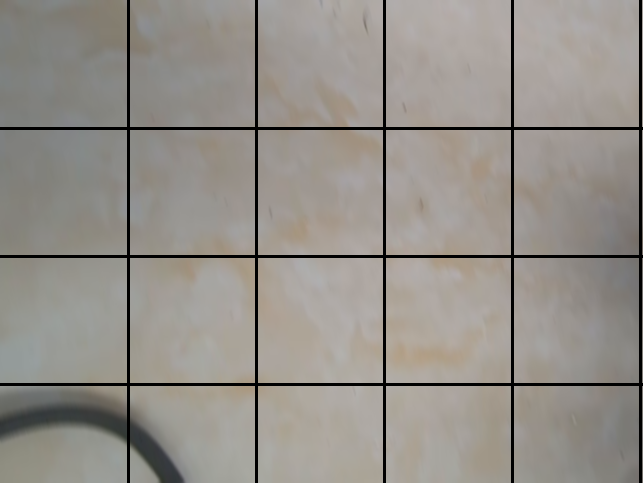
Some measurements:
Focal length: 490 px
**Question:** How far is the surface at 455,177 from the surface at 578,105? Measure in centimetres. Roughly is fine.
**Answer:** It comes to 13 cm.

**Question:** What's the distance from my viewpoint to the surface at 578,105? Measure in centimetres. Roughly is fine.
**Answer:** I'd say 33 cm.

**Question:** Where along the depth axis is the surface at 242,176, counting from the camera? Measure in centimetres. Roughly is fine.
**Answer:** Depth: 25 cm.

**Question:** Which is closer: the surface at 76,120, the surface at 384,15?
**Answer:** It's the surface at 76,120.

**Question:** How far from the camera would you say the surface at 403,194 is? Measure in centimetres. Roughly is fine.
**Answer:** I'd say 28 cm.

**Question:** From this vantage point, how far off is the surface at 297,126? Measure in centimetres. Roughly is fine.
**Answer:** Close to 26 cm.

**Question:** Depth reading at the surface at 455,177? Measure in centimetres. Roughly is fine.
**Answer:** Roughly 29 cm from the viewpoint.

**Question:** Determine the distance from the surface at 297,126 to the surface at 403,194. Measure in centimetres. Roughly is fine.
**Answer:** Around 7 cm.

